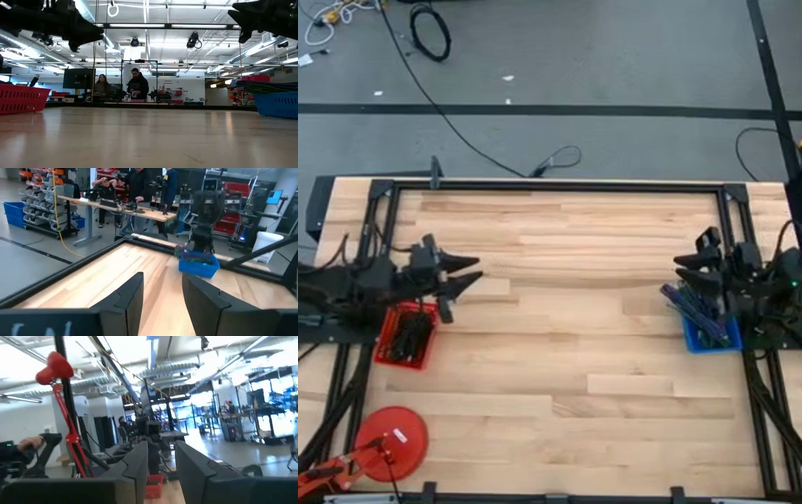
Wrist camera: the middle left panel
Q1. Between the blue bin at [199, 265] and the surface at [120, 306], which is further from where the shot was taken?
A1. the blue bin at [199, 265]

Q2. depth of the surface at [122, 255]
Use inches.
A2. 24.9 in

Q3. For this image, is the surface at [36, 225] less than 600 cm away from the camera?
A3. yes

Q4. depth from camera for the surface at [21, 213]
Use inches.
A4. 109.8 in

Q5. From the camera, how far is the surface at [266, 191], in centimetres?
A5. 343.1 cm

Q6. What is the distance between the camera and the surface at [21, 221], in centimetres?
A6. 284.2 cm

